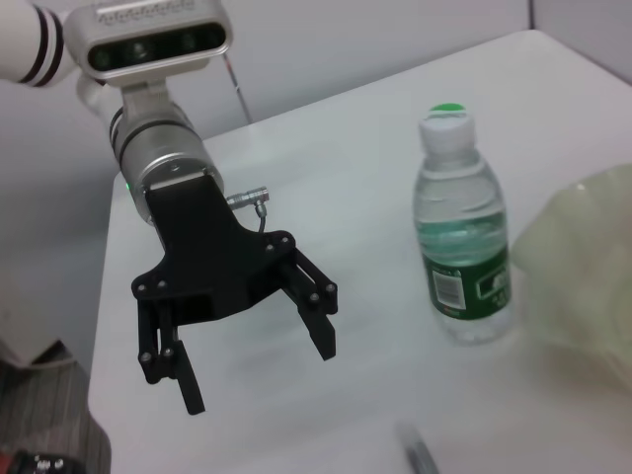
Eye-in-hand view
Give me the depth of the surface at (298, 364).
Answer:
18.3 inches
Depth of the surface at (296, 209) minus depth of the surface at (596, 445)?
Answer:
10.3 inches
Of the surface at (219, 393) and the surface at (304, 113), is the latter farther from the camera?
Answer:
Yes
